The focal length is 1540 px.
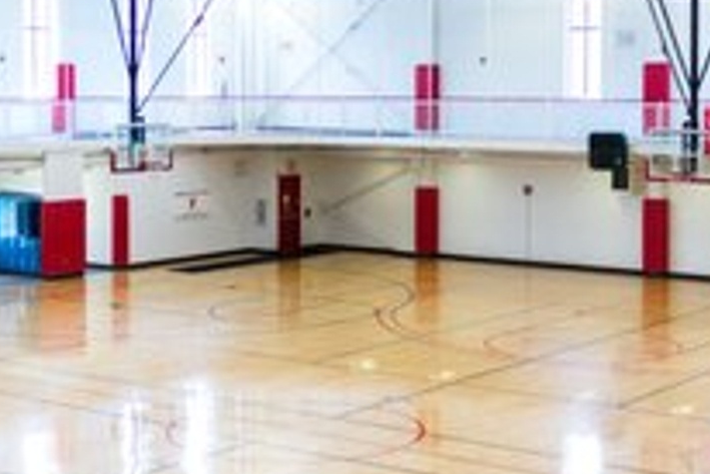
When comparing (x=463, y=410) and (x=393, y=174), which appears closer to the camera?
(x=463, y=410)

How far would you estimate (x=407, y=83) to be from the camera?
162 ft

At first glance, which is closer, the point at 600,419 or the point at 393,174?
the point at 600,419

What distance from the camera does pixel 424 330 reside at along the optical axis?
3314 cm

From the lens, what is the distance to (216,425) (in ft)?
76.5

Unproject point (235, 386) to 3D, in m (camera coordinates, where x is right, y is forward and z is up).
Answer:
(-2.06, 26.63, -2.58)

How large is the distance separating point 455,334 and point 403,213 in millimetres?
16053

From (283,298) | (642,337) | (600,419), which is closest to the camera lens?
(600,419)

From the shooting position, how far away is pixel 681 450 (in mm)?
21597

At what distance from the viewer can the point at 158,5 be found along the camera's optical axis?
4870 centimetres

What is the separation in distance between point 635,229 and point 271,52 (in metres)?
14.9

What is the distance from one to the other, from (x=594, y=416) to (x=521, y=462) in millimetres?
3518

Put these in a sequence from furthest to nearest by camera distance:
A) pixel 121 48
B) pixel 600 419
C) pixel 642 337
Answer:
pixel 121 48
pixel 642 337
pixel 600 419

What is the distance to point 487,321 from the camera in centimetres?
3447

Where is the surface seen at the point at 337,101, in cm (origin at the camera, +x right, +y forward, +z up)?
(-54, 4880, 429)

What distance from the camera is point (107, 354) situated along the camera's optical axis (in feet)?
97.8

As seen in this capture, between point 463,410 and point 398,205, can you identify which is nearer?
point 463,410

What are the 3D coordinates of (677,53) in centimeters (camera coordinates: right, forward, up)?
(801, 3815, 455)

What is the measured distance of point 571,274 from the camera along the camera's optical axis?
1732 inches

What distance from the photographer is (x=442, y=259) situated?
4745 cm

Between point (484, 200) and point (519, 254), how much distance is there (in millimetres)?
1980

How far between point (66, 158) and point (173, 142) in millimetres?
3609

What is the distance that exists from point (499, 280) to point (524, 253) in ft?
12.8
